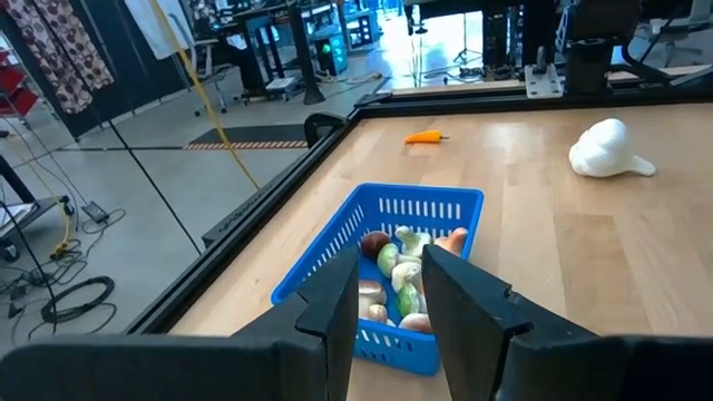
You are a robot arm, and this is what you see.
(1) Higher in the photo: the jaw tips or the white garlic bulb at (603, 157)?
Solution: the white garlic bulb at (603, 157)
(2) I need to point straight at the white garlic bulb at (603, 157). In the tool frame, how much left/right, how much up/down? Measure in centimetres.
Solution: 23.2 right / 2.3 down
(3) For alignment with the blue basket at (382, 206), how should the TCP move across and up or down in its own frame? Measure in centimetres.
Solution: 1.0 right / 6.1 down
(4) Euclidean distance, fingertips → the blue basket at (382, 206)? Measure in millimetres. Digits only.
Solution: 226
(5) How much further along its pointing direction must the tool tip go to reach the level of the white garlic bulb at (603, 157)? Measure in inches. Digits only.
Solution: 10.0
